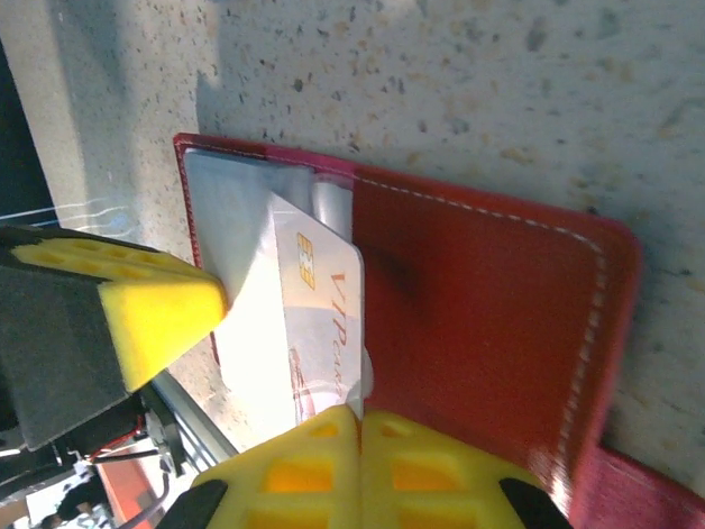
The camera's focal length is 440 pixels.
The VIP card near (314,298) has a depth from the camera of 4.1 in.
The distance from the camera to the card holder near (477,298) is 3.1 in.
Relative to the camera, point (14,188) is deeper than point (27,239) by 16.3 in.
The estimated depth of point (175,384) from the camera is 13.1 in.
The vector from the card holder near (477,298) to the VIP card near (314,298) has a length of 1.6 in.
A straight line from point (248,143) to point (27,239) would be 3.3 in long.
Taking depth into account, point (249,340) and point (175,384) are 8.6 in apart.
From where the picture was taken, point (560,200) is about 2.7 in away.
